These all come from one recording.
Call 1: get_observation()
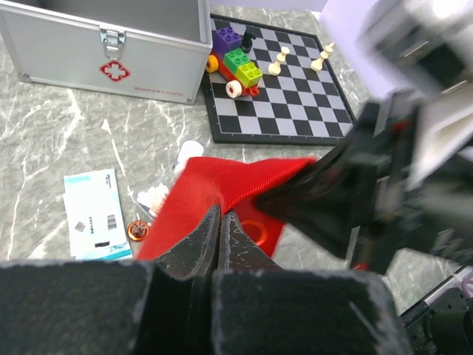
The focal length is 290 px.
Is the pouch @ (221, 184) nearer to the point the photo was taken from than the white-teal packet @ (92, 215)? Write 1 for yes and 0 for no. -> 1
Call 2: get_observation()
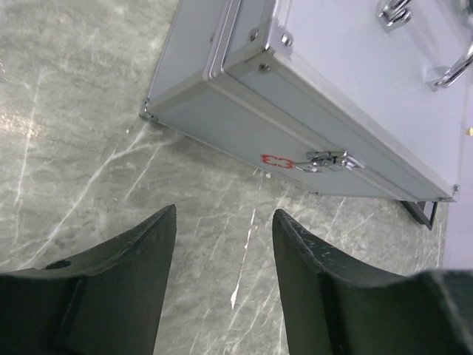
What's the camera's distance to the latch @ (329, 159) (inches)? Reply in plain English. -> The latch @ (329, 159) sits 8.7 inches from the camera.
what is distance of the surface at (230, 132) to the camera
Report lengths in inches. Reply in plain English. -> Looking through the camera, the surface at (230, 132) is about 9.2 inches away.
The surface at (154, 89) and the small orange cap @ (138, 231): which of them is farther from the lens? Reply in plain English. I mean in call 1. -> Between the surface at (154, 89) and the small orange cap @ (138, 231), the object deeper in the scene is the surface at (154, 89).
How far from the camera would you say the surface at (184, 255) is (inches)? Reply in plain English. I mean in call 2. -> The estimated depth of the surface at (184, 255) from the camera is 10.8 inches.
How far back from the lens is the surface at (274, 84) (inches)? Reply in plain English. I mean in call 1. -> The camera depth at the surface at (274, 84) is 21.7 inches.
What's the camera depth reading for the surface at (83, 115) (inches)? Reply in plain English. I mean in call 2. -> The depth of the surface at (83, 115) is 8.8 inches.
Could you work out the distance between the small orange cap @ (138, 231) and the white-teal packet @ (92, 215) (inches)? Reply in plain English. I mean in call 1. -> The distance separating the small orange cap @ (138, 231) and the white-teal packet @ (92, 215) is roughly 2.2 inches.
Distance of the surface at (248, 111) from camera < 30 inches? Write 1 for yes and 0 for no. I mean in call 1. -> 1
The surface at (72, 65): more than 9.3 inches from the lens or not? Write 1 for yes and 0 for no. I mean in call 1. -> 1
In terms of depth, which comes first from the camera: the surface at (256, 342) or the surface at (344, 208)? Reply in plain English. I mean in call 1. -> Of the surface at (256, 342) and the surface at (344, 208), the camera is closer to the surface at (256, 342).
